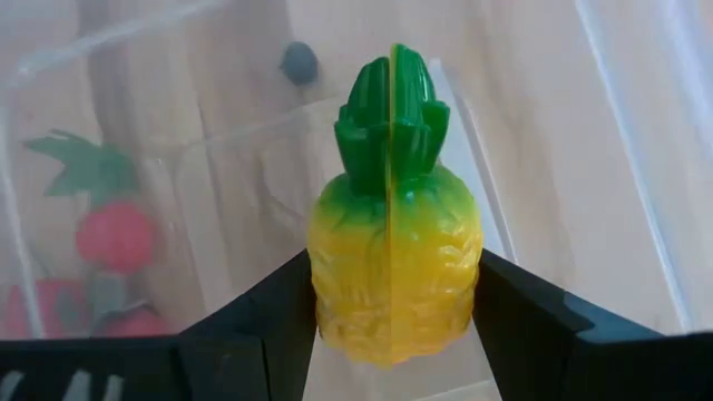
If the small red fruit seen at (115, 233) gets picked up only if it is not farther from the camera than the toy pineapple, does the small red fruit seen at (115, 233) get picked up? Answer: no
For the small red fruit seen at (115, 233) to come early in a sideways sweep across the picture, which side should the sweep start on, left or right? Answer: left
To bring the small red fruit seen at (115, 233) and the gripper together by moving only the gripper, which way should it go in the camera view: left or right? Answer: left
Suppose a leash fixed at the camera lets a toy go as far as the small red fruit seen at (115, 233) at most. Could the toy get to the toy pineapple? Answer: yes
